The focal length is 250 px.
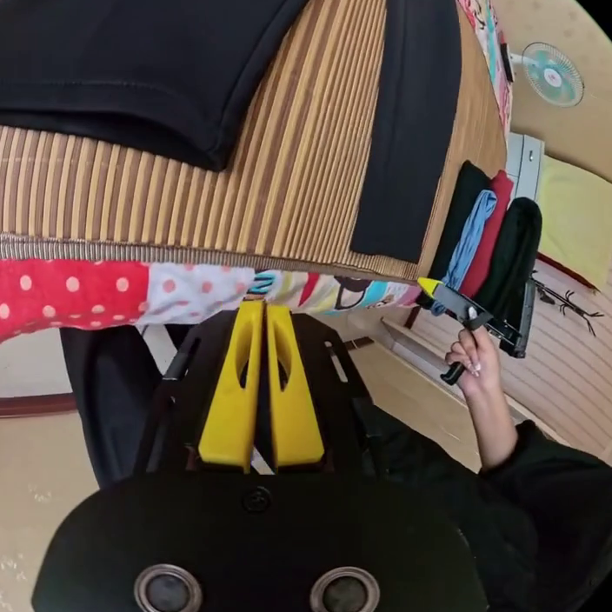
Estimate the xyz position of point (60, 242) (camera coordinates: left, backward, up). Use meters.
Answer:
(0.154, -0.102, 0.042)

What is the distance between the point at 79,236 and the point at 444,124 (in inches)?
21.64

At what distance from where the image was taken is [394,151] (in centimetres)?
28.1

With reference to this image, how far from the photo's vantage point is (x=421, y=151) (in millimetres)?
328

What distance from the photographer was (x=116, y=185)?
4.56 inches

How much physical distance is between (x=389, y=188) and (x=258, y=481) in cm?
35.2

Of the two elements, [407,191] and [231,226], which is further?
[407,191]

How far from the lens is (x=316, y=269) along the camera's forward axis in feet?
0.946

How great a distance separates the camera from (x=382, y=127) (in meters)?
0.250

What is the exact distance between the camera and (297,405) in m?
0.075

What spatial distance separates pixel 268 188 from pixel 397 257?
0.290 meters

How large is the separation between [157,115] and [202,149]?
3.8 centimetres

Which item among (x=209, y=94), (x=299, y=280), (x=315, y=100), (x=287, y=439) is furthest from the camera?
(x=299, y=280)

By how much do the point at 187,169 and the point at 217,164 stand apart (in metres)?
0.022

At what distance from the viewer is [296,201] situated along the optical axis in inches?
8.73

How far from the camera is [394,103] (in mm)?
246

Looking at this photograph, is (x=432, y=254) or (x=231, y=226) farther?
(x=432, y=254)

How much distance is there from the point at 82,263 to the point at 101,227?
0.028 m

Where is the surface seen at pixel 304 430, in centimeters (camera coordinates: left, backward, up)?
(0.0, -6.8, -3.7)

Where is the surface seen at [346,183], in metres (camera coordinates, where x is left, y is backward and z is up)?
(-0.049, -0.260, 0.137)

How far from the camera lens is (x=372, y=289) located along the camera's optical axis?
413mm

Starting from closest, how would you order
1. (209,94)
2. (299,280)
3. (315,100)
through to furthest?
(209,94) < (315,100) < (299,280)

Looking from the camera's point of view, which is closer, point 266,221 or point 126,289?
point 126,289
